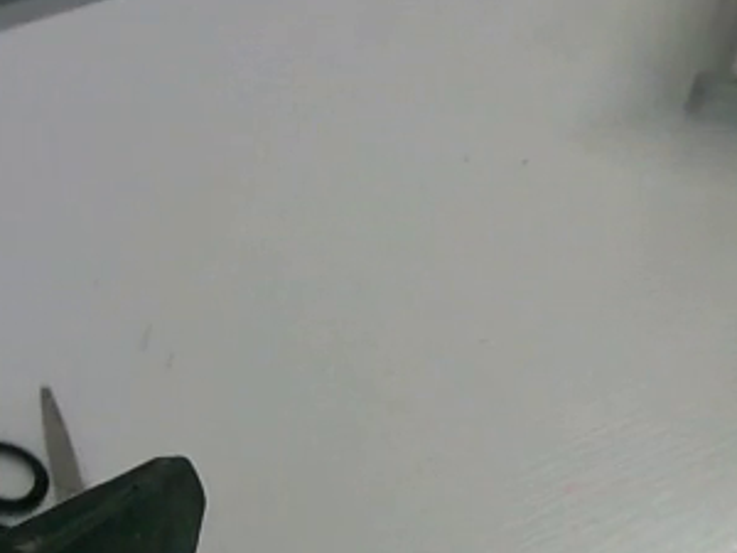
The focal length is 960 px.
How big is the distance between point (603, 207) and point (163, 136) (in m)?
0.23

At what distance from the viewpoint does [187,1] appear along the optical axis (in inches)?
22.68

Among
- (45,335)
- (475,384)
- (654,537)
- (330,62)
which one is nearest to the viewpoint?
(654,537)

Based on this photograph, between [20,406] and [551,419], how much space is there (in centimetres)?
23.7

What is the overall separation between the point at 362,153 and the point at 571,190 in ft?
0.36

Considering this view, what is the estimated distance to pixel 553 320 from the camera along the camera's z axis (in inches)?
17.70

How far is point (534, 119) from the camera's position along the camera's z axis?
1.686 ft

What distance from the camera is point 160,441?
17.17 inches

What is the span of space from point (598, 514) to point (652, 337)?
0.301 ft

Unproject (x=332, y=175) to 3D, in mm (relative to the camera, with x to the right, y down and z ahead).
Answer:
(-16, -50, 504)

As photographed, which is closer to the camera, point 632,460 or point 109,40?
point 632,460

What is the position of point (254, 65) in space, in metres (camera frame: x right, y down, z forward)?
(-0.059, -0.113, 0.547)

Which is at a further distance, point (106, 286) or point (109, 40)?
point (109, 40)

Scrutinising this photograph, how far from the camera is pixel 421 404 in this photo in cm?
43.4

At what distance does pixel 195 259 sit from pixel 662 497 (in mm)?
248

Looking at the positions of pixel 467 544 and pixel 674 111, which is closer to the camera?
pixel 467 544

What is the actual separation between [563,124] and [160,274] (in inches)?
8.62

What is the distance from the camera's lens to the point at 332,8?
56.5 cm

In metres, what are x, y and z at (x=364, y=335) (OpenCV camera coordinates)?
(-0.001, 0.028, 0.455)

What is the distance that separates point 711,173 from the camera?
1.597 ft

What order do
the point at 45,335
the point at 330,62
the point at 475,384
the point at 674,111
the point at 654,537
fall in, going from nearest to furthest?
1. the point at 654,537
2. the point at 475,384
3. the point at 45,335
4. the point at 674,111
5. the point at 330,62

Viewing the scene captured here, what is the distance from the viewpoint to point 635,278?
0.46 m

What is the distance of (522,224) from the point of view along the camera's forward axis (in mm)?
480
